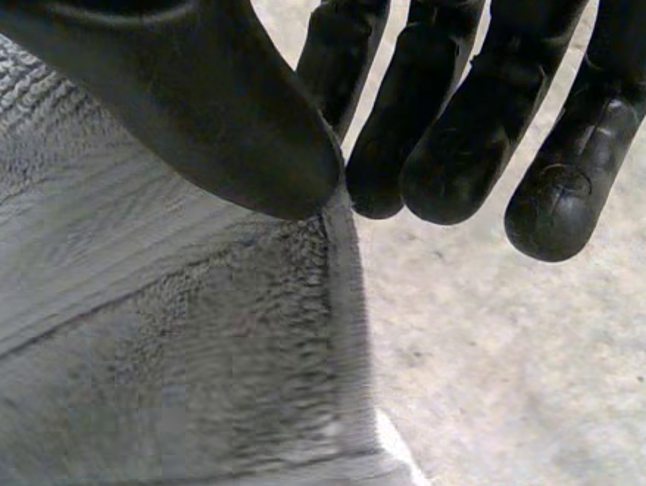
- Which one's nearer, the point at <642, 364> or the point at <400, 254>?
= point at <642, 364>
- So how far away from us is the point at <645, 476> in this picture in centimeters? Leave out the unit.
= 53.9
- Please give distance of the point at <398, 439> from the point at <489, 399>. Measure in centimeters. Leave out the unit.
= 12.1
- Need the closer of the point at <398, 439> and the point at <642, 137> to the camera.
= point at <642, 137>
